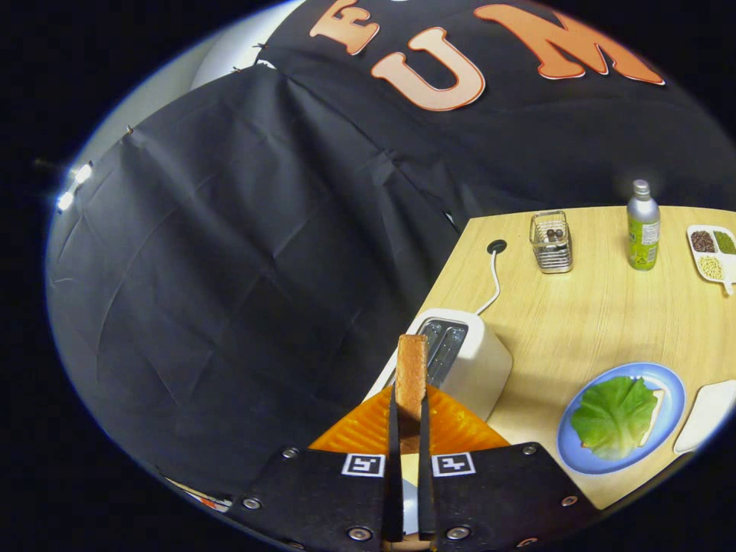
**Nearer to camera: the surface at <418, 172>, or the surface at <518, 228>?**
The surface at <518, 228>

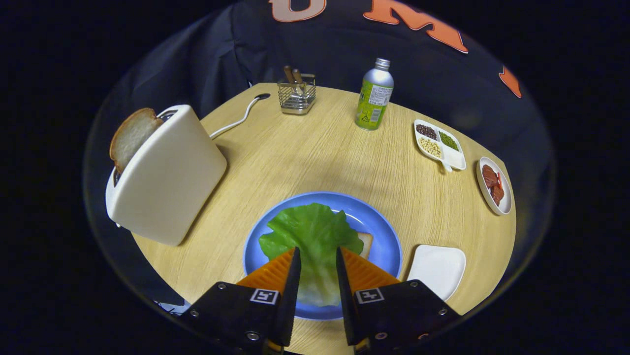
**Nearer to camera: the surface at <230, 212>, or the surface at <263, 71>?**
The surface at <230, 212>

